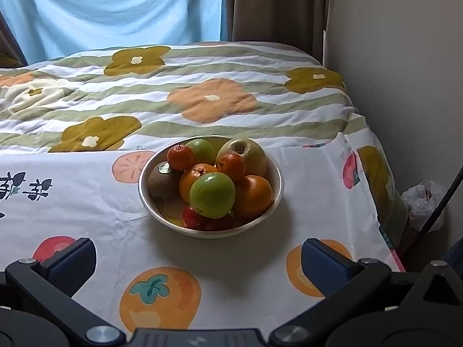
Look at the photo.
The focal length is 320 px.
<question>Scanning the photo from left to right, which object comes up first: the kiwi or the yellow-green apple at (x=246, y=156)?
[a] the kiwi
[b] the yellow-green apple</question>
<answer>a</answer>
<question>Suppose the yellow-green apple at (x=246, y=156) gets towed away from the kiwi. Which side of the yellow-green apple at (x=246, y=156) is at the back, left or right?
[a] right
[b] left</question>
<answer>b</answer>
